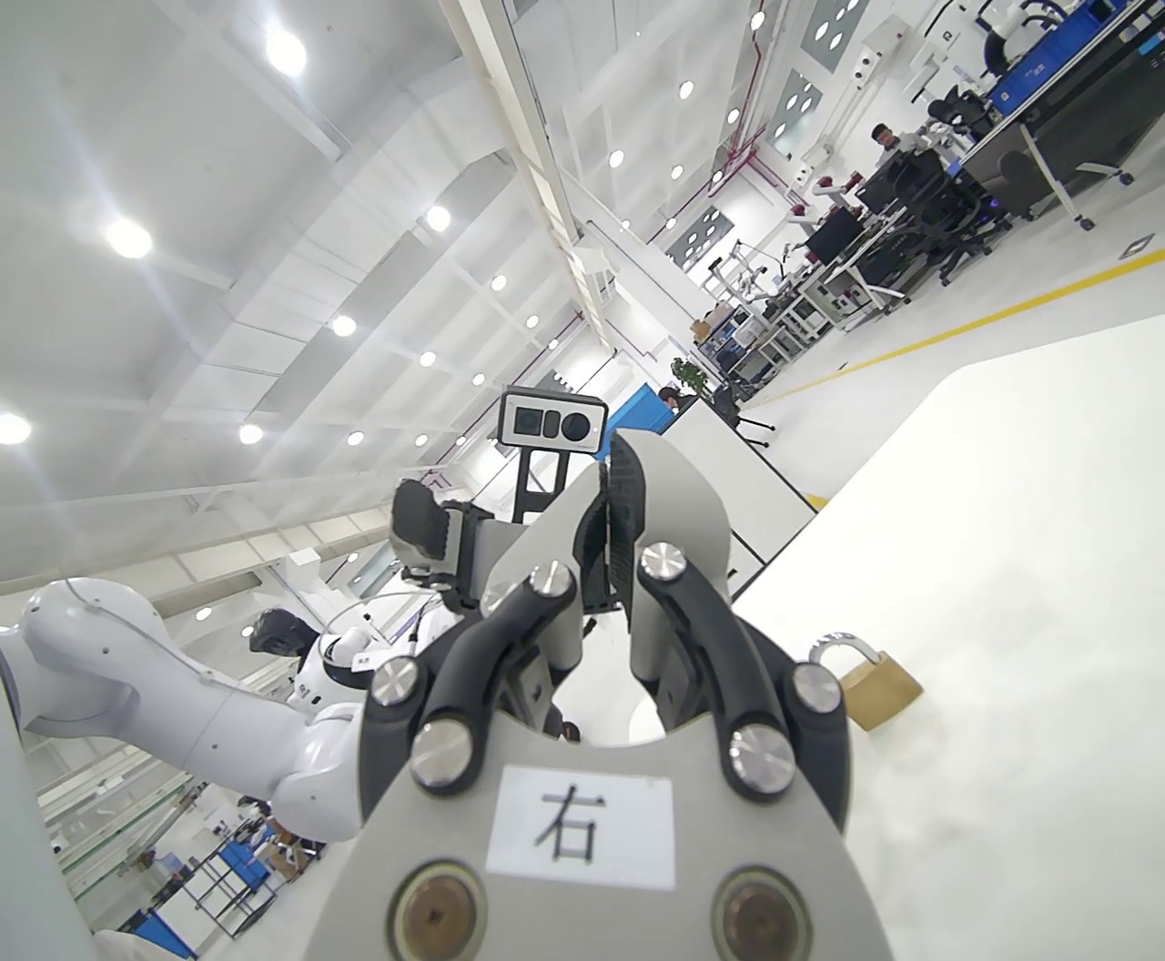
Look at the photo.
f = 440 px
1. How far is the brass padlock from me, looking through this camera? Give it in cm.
Maybe 26.7 centimeters.
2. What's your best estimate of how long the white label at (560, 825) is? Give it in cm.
I'd say 2.4 centimeters.
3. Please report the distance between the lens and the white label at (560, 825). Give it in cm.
About 5.6 centimeters from the camera.
